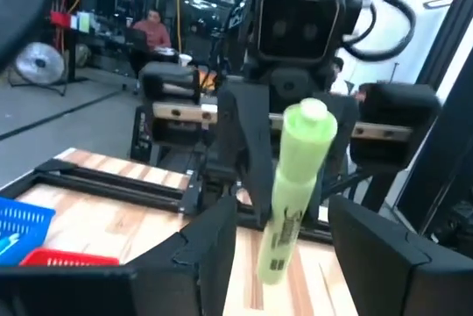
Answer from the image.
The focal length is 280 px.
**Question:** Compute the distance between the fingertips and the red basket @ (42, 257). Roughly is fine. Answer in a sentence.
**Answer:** The separation between the fingertips and the red basket @ (42, 257) measures 426 millimetres.

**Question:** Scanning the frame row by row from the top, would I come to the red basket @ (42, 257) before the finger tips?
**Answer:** No.

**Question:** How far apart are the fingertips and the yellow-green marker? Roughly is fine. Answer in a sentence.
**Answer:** Measured from the fingertips, the yellow-green marker is 33 millimetres away.

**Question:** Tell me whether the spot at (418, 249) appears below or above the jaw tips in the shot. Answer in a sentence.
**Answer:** The spot at (418, 249) appears below the jaw tips in the shot.

